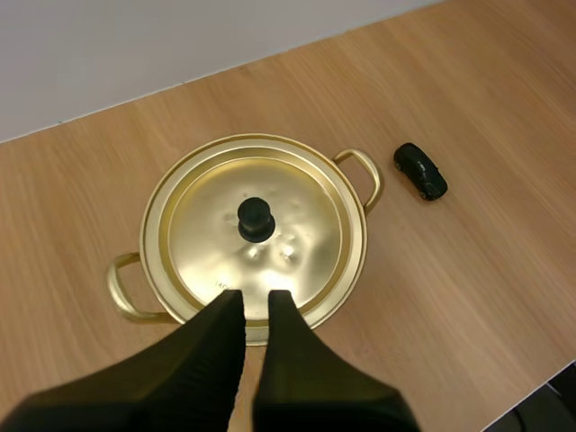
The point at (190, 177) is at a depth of 27.2 cm.
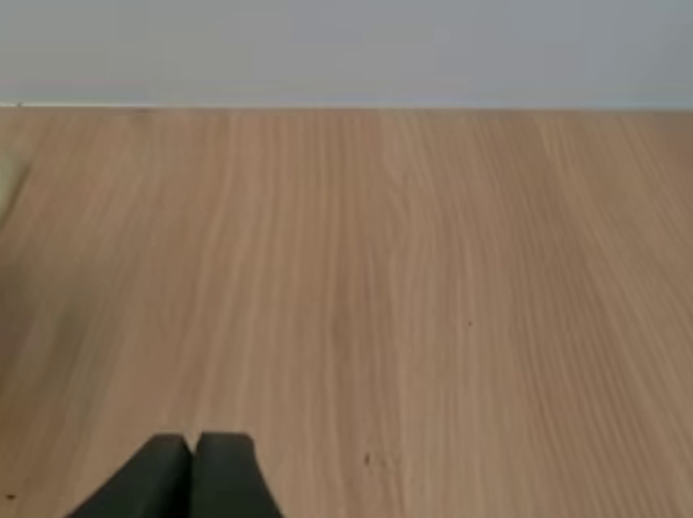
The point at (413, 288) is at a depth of 36.1 cm.
